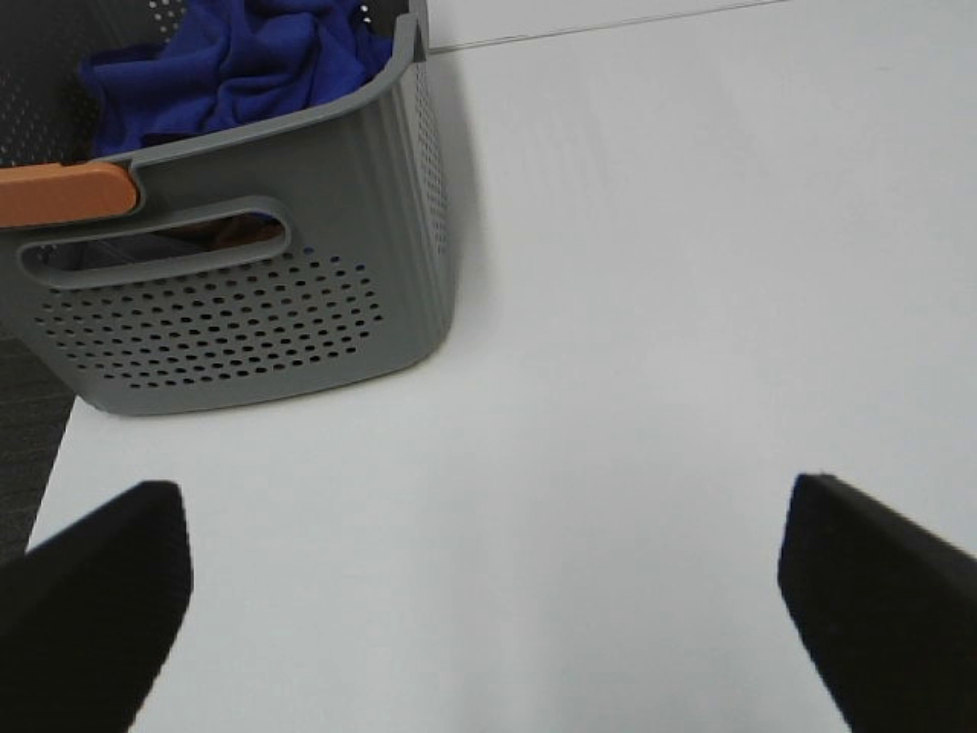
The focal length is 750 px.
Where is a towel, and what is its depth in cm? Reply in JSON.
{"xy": [231, 69], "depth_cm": 51.6}
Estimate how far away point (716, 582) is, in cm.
35.7
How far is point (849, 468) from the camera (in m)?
0.386
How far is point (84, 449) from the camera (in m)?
0.450
